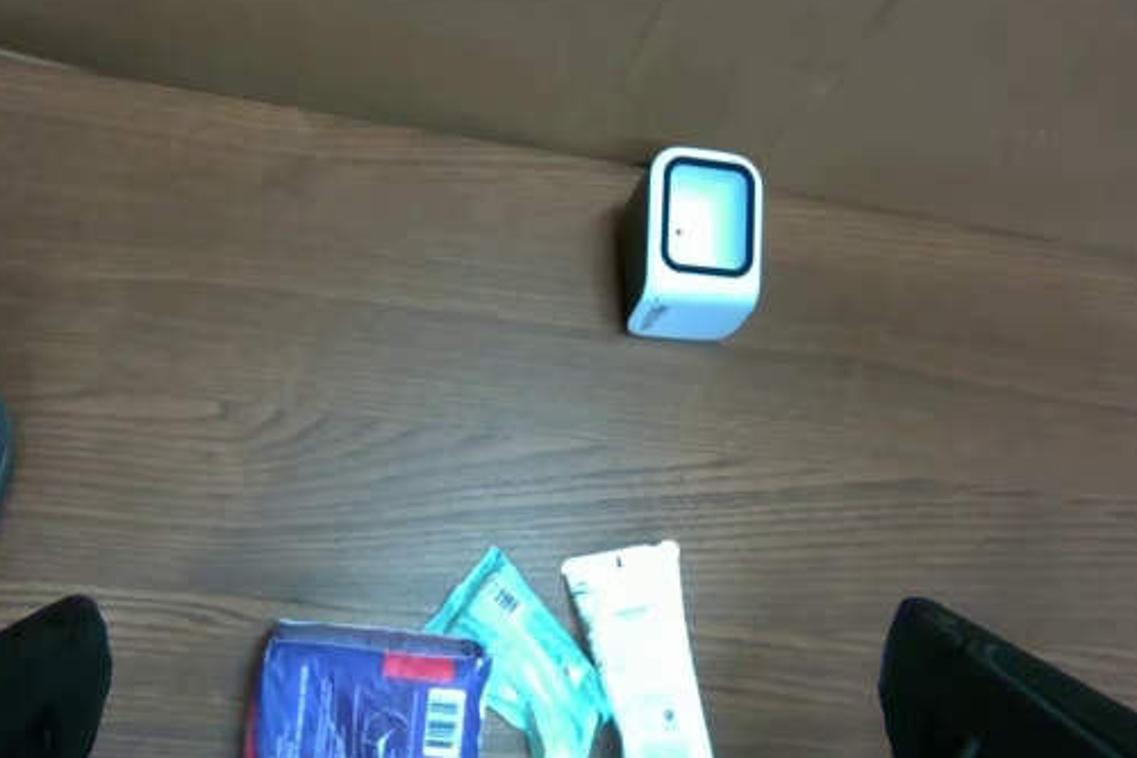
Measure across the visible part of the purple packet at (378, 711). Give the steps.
Actual size ≈ 11.7 cm
Endpoints: (253, 701), (480, 720)
Size in pixels = √((480 - 253)² + (720 - 701)²) = 228 px
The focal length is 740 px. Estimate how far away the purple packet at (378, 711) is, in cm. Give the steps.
Depth = focal length · actual size / size in pixels = 740 · 11.7 / 228 = 38.0 cm
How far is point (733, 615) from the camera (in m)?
0.506
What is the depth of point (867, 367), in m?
0.608
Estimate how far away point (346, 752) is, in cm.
37.2
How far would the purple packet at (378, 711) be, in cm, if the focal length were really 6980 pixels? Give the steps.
Depth = focal length · actual size / size in pixels = 6980 · 11.7 / 228 = 358.2 cm
